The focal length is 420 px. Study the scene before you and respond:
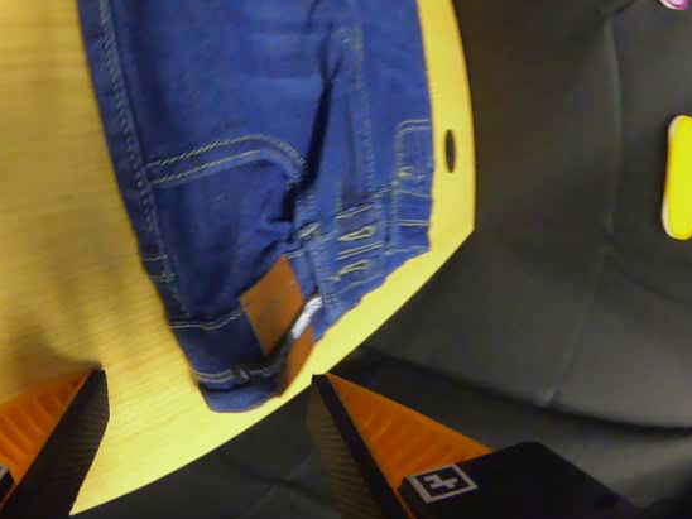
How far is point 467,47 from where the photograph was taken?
480mm

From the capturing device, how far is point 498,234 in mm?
598

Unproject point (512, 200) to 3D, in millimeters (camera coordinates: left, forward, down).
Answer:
(-249, 553, -85)

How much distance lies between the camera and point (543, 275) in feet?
1.812

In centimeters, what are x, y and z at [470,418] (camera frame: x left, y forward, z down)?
(-24.8, 66.2, 32.0)

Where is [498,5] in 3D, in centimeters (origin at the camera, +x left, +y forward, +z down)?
(-23.9, 41.0, -34.7)

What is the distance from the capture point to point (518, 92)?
462 mm

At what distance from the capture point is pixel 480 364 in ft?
2.281

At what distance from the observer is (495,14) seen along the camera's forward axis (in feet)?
1.378

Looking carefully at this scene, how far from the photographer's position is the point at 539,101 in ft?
1.465

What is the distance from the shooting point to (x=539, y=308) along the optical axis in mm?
569

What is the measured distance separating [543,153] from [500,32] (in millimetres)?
183

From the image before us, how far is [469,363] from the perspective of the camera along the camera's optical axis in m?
0.715
